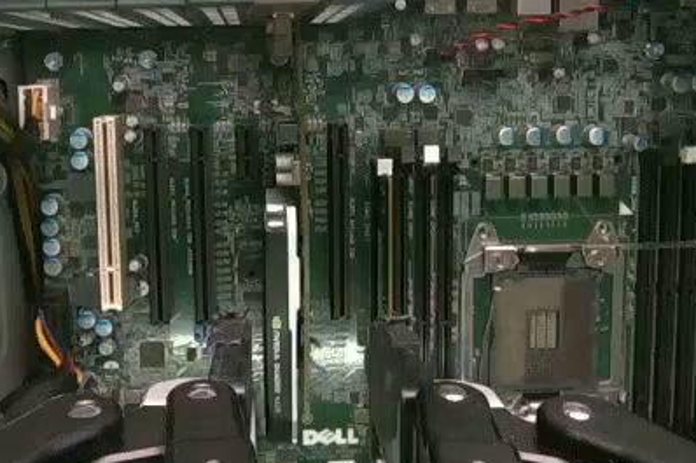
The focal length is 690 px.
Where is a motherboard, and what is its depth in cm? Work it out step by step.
Location: (425, 158)
Endpoints: (50, 297), (654, 210)
Apparent size = sqrt((654 - 50)^2 + (297 - 210)^2) = 610 px
True size ≈ 27.6 cm
Depth = focal length * true size / apparent size = 690 * 27.6 / 610 = 31.2 cm
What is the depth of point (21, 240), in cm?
30.2
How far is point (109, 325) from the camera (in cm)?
30.9
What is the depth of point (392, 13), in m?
0.307
